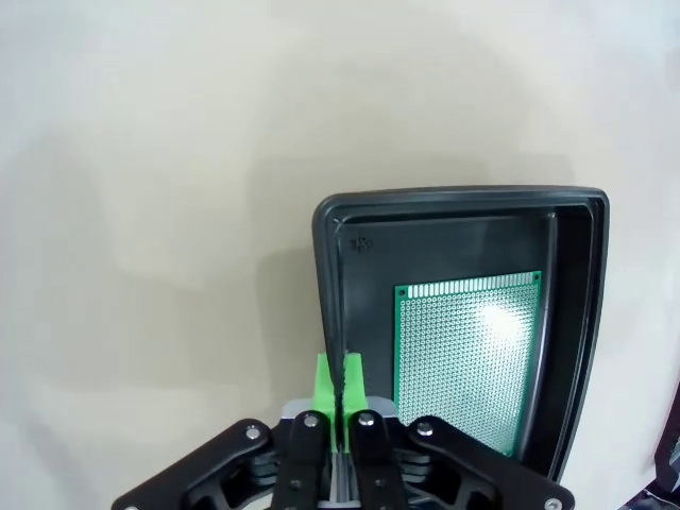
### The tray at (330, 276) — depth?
4.6 inches

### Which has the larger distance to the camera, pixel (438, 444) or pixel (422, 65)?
pixel (422, 65)

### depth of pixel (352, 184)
6.1 inches

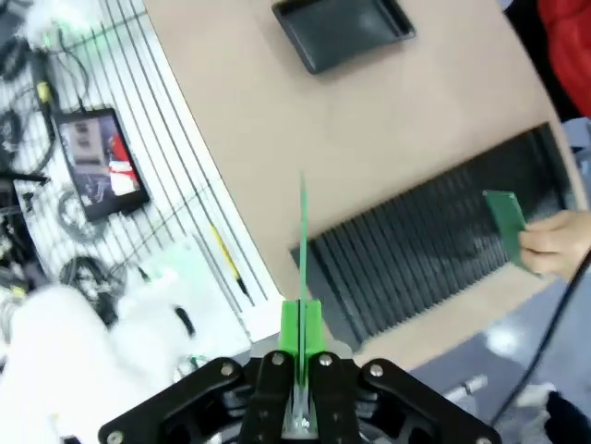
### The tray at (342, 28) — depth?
17.9 inches

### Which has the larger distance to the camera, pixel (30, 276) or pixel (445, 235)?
pixel (30, 276)

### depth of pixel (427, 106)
18.3 inches

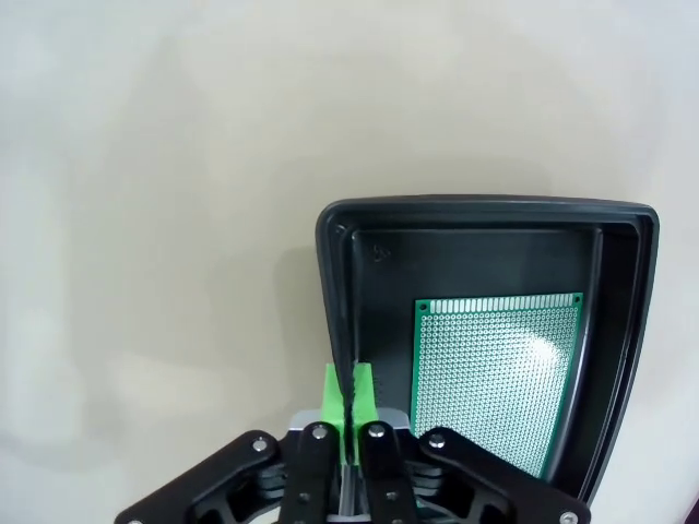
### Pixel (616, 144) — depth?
5.8 inches

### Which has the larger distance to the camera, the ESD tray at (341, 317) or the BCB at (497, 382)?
the BCB

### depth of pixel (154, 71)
5.3 inches

